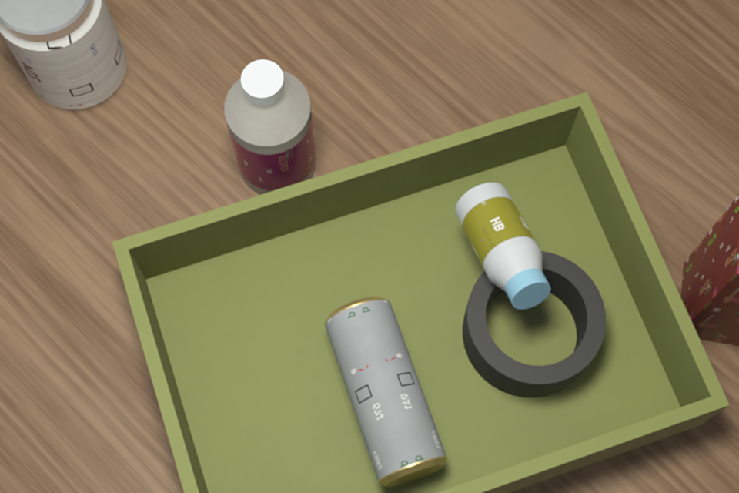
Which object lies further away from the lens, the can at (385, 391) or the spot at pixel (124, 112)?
The spot at pixel (124, 112)
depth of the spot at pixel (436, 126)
Around 968 millimeters
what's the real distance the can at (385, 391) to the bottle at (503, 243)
Around 137 millimeters
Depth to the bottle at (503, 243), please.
Around 831 millimeters
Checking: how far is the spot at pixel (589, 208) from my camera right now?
Around 940 millimeters
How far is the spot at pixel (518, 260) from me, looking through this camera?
Around 824 millimeters
